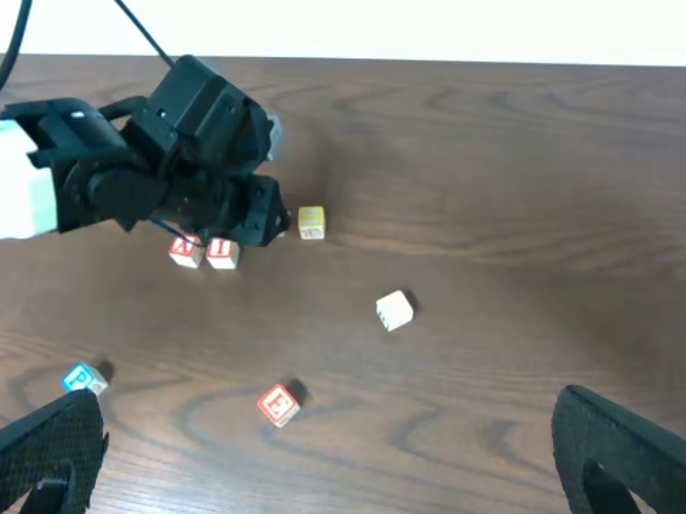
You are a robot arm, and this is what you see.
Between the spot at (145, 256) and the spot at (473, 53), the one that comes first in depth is the spot at (145, 256).
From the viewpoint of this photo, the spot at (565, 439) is 9.2 cm away.
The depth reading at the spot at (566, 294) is 54.5 cm.
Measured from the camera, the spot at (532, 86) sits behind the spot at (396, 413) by 20.1 cm.
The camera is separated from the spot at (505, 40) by 69.9 cm.
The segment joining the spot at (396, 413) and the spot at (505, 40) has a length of 56.2 cm.
